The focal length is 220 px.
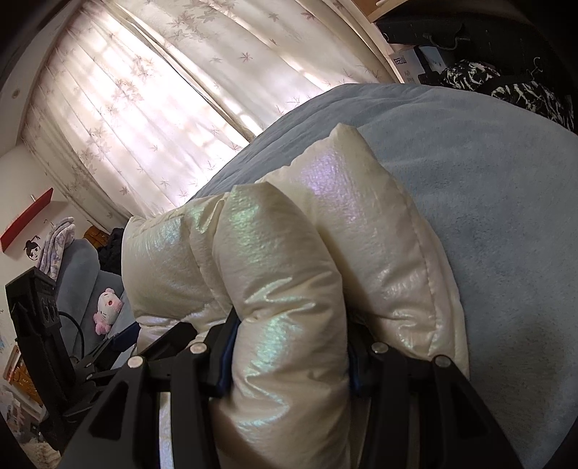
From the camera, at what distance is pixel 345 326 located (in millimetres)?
81

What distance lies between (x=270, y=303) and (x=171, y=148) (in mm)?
1369

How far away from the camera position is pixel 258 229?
0.273ft

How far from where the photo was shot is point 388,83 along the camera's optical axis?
1.332ft

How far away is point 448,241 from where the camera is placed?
0.374 ft

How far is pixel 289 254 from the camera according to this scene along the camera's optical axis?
0.08 m

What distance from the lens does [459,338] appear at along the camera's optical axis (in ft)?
0.24

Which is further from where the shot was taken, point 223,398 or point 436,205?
point 436,205

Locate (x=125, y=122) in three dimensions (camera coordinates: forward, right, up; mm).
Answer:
(898, -1016, 782)

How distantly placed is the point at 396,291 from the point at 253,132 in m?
1.23

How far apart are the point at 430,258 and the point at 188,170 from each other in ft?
4.53

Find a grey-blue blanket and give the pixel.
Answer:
[499,202]

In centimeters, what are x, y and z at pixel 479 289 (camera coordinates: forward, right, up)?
(8.3, 9.9, -2.1)

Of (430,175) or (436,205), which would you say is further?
(430,175)

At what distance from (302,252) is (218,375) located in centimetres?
5.4

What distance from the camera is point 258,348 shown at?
2.80 inches

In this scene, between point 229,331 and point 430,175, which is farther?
point 430,175

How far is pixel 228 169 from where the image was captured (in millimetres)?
903
